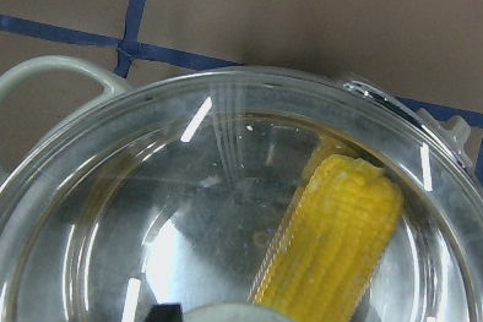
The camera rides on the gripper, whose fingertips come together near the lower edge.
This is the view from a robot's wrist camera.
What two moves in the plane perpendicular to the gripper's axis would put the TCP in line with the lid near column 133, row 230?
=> 0.112 metres left / 0.027 metres down.
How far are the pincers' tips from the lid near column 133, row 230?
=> 0.197 metres.
